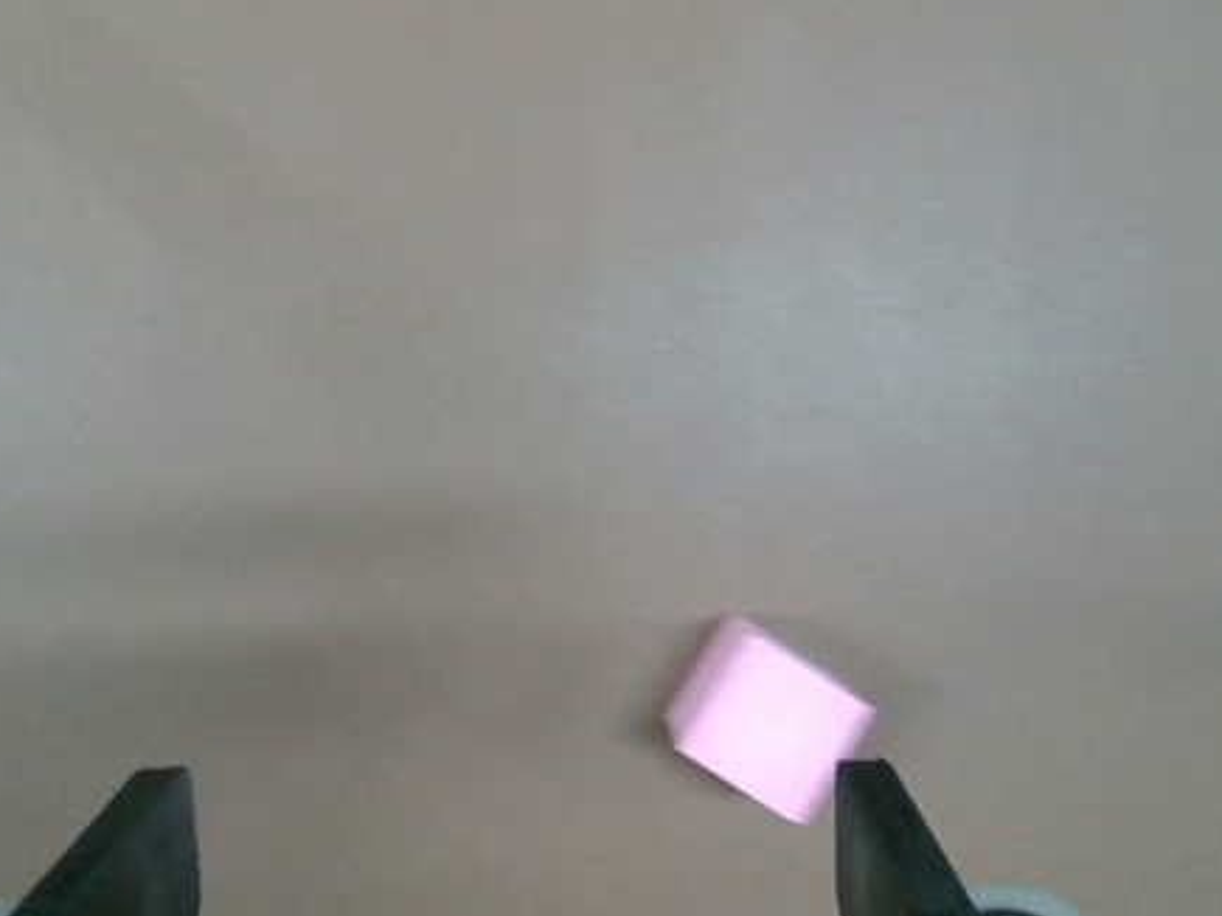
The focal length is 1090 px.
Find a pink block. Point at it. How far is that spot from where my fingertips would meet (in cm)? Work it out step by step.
Where the fingertips would meet: at (519, 776), depth: about 16.4 cm
Pink block: at (757, 712), depth: about 47.2 cm
Forward = object depth - fingertip depth = 47.2 - 16.4 = 30.8 cm
Right of the fingertips: about 8.3 cm
Down from the fingertips: about 8.4 cm
Distance = sqrt(forward^2 + right^2 + down^2) = sqrt(30.8^2 + 8.3^2 + 8.4^2) = 33.0 cm
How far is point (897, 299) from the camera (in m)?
0.54
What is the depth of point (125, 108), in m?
0.53
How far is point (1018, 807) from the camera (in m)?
0.53
